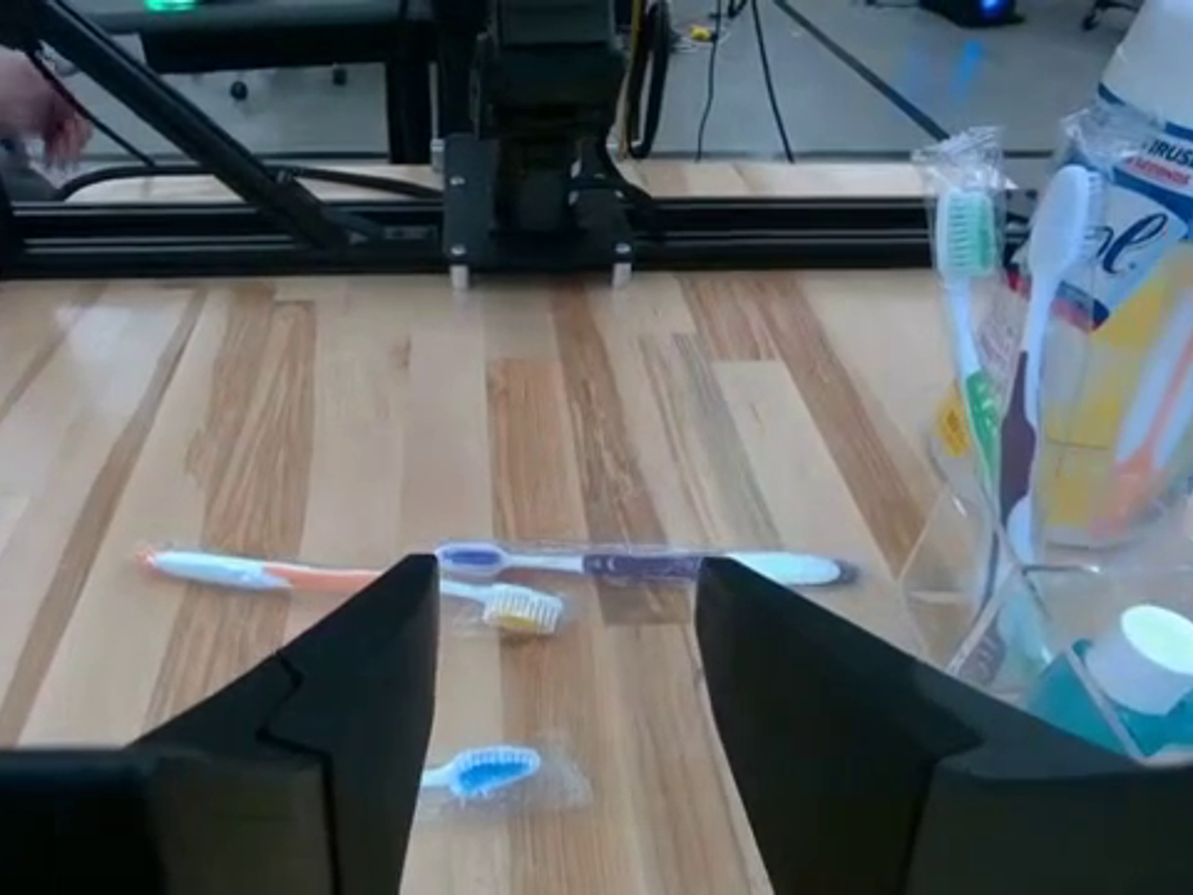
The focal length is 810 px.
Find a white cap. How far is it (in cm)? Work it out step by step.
Location: (1151, 660)
Edge pixels: (1112, 699), (1189, 622)
Size in the image = √((1189 − 1112)² + (699 − 622)²) = 109 px
Real size ≈ 2.9 cm
Distance from the camera = focal length × real size / size in the image = 810 × 2.9 / 109 = 21.6 cm
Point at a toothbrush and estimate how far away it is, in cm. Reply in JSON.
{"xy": [483, 769], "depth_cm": 28.5}
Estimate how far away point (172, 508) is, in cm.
38.1
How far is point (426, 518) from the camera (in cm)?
37.9
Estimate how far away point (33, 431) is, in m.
0.420
